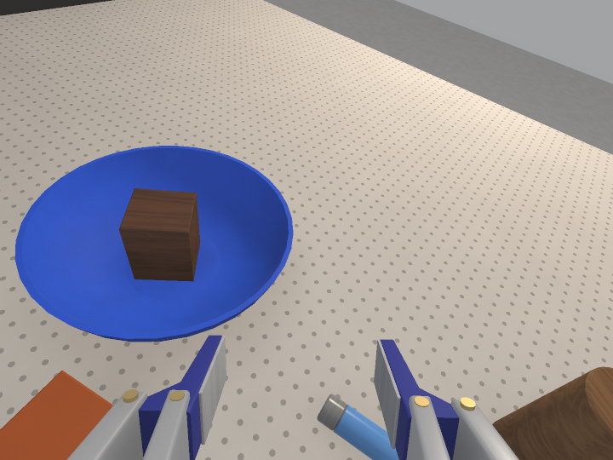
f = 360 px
Tell me the distance from the viewpoint to the block at (53, 422).
A) 7 cm
B) 15 cm
=> B
The cylinder at (564, 422) or the bowl at (94, 260): which one is farther away from the camera?
A) the cylinder
B) the bowl
=> B
The surface at (135, 250) — depth?
A) 60 cm
B) 36 cm
C) 21 cm
=> C
Is distance camera to the surface at (594, 301) smaller than 21 cm?
A) No
B) Yes
=> A
Is the surface at (257, 416) less than 10 cm from the camera?
A) No
B) Yes
=> A
Distance from camera: which is greater, the surface at (335, 423) or the surface at (546, 368)?
A) the surface at (335, 423)
B) the surface at (546, 368)
=> B
Report the depth value at the surface at (169, 347).
A) 21 cm
B) 11 cm
=> A
Estimate the distance from the camera to the surface at (26, 238).
A) 7 cm
B) 19 cm
C) 12 cm
D) 32 cm
=> B
